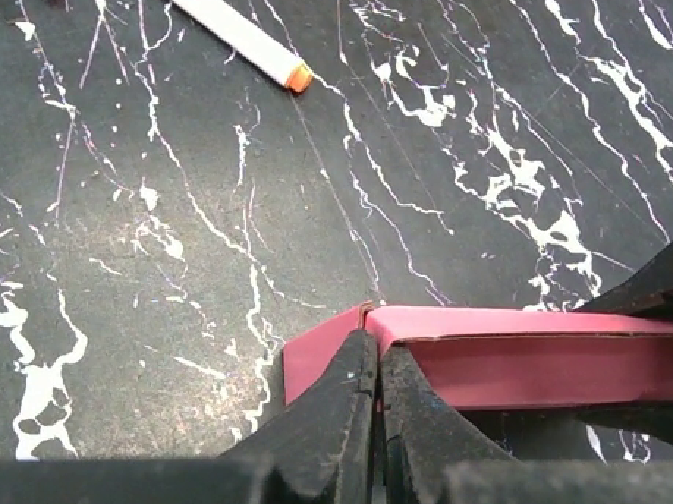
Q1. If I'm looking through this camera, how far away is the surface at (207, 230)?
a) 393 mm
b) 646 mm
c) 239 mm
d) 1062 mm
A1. c

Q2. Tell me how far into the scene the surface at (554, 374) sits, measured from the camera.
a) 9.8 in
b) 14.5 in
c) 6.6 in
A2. c

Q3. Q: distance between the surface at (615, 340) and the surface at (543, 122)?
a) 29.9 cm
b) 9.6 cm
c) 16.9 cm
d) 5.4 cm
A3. c

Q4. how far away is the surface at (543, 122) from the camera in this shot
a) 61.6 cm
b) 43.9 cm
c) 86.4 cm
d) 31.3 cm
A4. d

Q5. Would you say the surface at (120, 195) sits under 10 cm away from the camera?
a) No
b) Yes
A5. a

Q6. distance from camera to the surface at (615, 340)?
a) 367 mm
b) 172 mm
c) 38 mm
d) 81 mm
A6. b

